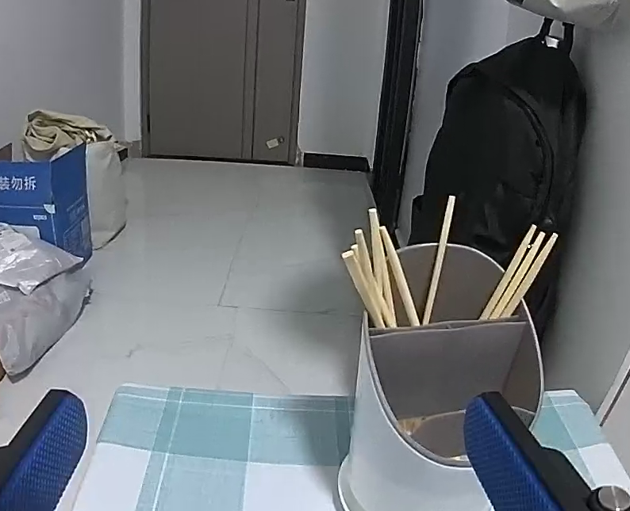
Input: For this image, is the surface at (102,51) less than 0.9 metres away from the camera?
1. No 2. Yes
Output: 1
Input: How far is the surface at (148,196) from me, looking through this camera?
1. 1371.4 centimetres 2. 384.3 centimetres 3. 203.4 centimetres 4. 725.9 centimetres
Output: 3
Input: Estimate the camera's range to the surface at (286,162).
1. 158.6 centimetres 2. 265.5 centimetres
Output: 2
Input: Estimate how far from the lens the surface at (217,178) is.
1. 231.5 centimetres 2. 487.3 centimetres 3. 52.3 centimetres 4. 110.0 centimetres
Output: 1
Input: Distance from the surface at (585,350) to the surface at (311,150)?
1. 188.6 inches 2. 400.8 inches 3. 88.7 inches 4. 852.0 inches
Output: 3
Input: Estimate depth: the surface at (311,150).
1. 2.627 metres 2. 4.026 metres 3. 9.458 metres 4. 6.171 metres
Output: 1
